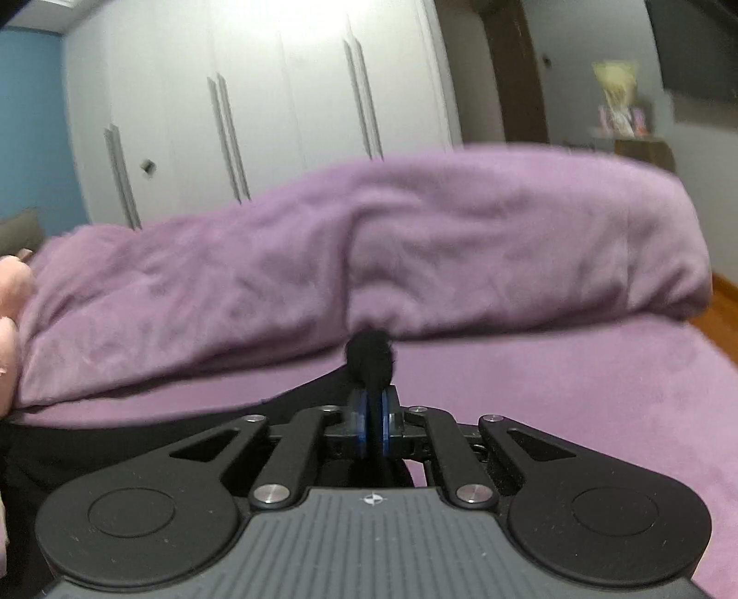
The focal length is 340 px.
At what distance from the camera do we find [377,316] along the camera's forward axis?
411mm

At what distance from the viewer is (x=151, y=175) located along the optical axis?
5.557ft

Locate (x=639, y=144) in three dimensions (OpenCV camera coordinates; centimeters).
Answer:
(131.1, -85.4, 118.6)

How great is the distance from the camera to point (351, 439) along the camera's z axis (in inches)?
3.65

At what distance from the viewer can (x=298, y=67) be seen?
1.507 m

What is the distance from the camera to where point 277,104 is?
1.603 m

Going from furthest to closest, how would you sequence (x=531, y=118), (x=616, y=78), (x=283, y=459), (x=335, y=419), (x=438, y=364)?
(x=531, y=118)
(x=616, y=78)
(x=438, y=364)
(x=335, y=419)
(x=283, y=459)

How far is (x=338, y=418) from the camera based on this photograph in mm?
101

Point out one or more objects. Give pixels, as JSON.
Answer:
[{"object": "black garment", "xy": [369, 361]}]

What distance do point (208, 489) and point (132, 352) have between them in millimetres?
496

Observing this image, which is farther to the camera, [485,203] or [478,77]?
[478,77]

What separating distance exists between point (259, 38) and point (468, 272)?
195.3 cm

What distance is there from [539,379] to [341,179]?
0.370m

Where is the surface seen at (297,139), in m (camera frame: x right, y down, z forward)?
(-0.438, -0.987, 1.717)

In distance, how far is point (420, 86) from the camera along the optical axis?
159.9 cm

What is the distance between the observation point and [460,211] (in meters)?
0.398

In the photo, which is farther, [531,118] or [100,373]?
[531,118]

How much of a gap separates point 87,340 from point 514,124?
11.382 feet
